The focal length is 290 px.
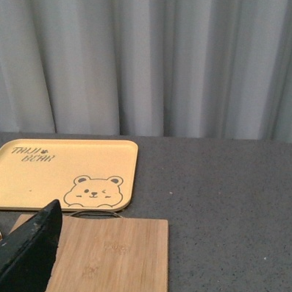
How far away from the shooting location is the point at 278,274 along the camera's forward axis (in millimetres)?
394

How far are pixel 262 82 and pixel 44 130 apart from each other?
1.765 feet

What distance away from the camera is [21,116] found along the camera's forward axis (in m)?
0.721

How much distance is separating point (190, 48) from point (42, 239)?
0.621 metres

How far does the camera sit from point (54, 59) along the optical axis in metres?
0.664

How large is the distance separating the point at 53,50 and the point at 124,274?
500 mm

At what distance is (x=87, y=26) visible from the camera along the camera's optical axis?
0.593 meters

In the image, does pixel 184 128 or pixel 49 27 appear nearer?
pixel 49 27

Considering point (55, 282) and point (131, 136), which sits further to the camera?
point (131, 136)

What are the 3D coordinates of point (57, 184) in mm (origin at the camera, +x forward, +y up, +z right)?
(566, -73, -170)

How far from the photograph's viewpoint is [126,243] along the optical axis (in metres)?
0.421

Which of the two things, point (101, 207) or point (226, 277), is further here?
point (101, 207)

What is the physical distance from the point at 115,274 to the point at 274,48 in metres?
0.534

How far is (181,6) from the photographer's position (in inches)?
24.06

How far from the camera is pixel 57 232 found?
0.318ft

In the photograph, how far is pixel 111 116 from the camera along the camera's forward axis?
2.355 ft

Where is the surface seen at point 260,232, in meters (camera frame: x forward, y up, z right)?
(0.458, -0.136, 0.181)
